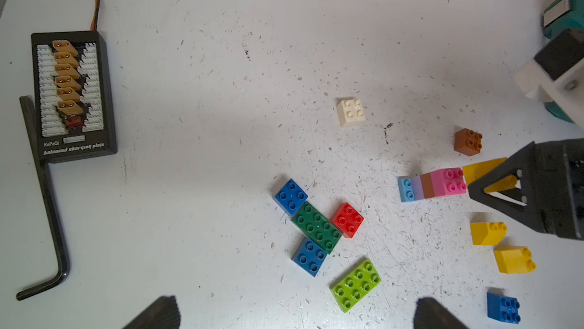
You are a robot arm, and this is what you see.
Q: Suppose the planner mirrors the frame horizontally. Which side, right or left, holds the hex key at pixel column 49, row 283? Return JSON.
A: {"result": "right"}
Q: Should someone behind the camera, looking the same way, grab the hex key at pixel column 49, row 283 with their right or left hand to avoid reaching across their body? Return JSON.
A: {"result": "left"}
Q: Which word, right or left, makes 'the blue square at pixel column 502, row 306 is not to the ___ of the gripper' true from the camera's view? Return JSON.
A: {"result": "left"}
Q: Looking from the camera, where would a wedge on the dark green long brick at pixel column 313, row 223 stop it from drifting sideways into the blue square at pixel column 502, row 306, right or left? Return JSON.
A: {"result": "right"}
